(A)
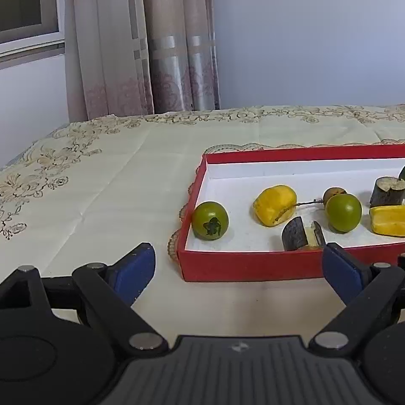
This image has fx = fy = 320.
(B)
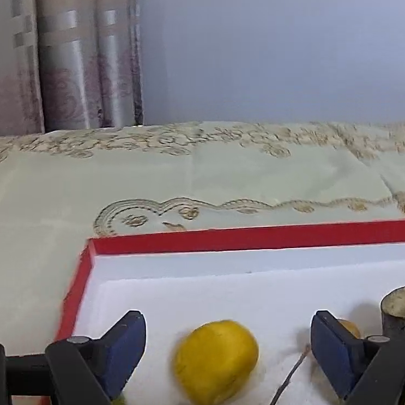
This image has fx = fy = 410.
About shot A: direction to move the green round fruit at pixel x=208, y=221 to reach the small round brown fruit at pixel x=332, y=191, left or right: right
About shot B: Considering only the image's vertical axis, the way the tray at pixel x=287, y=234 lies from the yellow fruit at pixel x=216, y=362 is up.
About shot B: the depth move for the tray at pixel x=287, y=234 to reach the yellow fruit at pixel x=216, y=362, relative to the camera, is closer
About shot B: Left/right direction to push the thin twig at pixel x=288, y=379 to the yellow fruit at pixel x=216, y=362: left.
